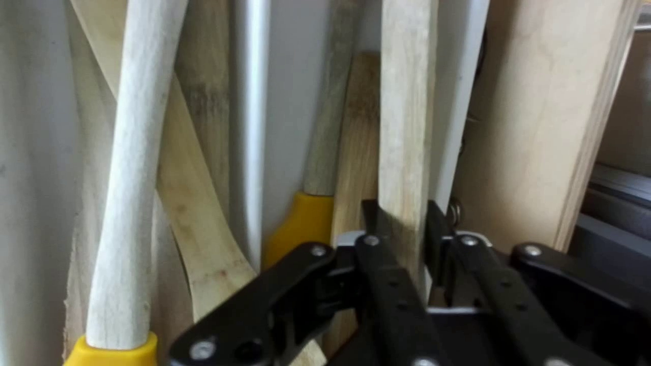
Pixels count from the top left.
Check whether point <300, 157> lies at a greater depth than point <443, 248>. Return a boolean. true
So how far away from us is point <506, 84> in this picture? Approximately 0.188 m.
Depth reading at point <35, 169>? I'd estimate 0.152 m.
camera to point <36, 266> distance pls I'd say 0.154 m.
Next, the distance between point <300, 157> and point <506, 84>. Just about 0.110 m.
